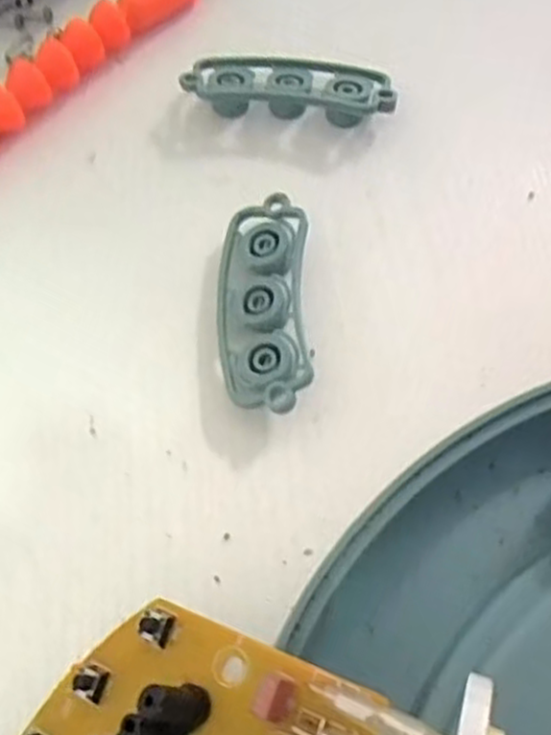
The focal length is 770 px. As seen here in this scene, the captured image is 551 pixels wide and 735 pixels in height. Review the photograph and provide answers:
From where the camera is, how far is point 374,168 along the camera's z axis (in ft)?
0.876

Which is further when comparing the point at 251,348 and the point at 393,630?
the point at 251,348

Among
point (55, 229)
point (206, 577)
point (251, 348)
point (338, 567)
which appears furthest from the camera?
point (55, 229)

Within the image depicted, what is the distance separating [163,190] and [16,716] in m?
0.167

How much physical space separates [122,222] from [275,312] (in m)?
0.066

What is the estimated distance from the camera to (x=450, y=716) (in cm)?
16.1

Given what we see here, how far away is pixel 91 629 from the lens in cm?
19.3

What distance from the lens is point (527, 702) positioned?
0.526 feet

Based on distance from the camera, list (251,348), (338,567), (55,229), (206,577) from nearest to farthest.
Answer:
(338,567)
(206,577)
(251,348)
(55,229)

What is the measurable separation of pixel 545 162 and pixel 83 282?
15.8 centimetres

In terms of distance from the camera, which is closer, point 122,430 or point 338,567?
point 338,567

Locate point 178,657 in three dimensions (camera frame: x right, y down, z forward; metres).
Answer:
(-0.021, 0.062, 0.160)

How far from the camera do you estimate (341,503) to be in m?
0.211

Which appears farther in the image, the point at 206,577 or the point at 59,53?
the point at 59,53

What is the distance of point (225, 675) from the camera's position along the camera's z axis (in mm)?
154

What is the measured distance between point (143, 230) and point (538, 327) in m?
0.129

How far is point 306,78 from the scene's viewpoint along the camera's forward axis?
27.3 centimetres

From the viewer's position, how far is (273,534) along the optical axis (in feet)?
0.678

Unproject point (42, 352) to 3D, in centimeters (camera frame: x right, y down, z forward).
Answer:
(-7.1, -0.5, 23.0)

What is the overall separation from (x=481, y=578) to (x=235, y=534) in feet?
0.210

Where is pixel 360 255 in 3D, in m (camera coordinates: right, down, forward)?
(0.027, -0.036, 0.252)

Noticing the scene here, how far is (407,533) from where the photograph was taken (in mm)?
186

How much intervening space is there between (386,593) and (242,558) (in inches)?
1.64
